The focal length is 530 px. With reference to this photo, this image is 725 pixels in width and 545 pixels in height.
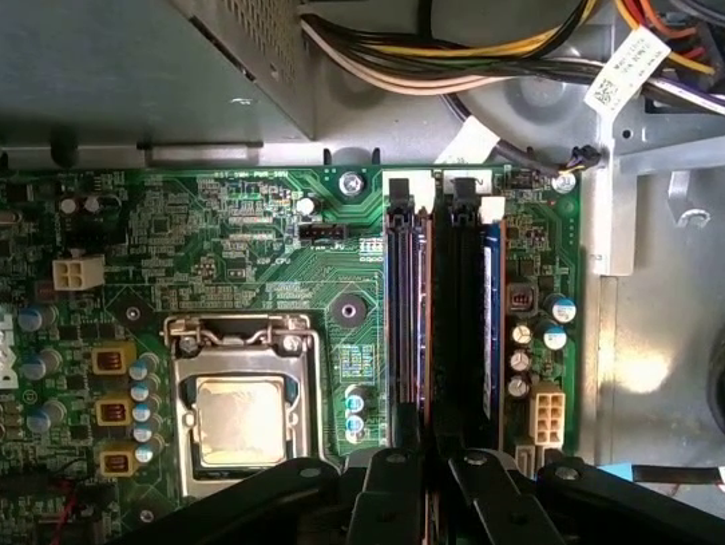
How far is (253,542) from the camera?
91mm

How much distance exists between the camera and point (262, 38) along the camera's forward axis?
102 mm

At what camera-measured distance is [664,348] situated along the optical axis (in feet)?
0.66

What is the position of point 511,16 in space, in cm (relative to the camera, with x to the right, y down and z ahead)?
(5.2, -8.9, 18.0)

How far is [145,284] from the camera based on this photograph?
0.18 m

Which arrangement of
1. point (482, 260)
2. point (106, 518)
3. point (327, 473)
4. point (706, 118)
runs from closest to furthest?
point (327, 473) < point (482, 260) < point (706, 118) < point (106, 518)

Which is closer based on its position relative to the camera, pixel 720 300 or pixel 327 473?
pixel 327 473

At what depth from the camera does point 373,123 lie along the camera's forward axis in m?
0.18

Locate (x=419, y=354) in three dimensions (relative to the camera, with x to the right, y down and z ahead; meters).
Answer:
(0.017, 0.025, 0.160)

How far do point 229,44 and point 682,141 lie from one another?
0.17m

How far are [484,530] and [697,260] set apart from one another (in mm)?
163

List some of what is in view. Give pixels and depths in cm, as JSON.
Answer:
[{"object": "processor", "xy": [238, 419], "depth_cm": 18.6}]

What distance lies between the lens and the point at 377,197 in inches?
7.07

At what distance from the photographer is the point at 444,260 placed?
16.0 centimetres

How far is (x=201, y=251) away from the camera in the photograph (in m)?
0.18

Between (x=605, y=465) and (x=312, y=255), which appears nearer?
(x=312, y=255)

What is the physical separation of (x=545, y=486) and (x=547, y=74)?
0.13 m

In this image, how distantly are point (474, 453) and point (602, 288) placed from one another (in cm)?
10.4
